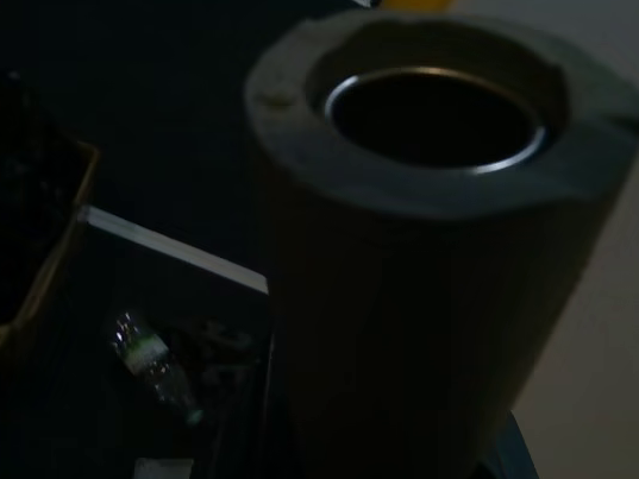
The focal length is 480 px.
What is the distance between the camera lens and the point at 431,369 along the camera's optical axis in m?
0.054

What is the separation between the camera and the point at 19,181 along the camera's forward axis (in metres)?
0.562

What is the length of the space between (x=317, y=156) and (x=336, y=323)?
19mm

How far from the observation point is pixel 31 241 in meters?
0.567

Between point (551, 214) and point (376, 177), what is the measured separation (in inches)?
0.61

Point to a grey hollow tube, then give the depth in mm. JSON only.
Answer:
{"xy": [438, 216], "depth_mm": 42}

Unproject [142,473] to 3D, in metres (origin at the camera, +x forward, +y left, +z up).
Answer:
(0.649, 0.239, -0.317)

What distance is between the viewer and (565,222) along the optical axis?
0.043 meters

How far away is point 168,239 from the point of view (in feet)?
2.841

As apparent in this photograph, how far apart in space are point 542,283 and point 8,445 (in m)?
0.749

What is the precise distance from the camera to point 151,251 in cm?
83.7

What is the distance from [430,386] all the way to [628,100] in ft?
0.118

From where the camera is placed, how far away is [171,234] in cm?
87.5

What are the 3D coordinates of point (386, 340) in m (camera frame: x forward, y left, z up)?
(0.052, -0.007, -0.011)

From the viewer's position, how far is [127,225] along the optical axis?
2.771 feet
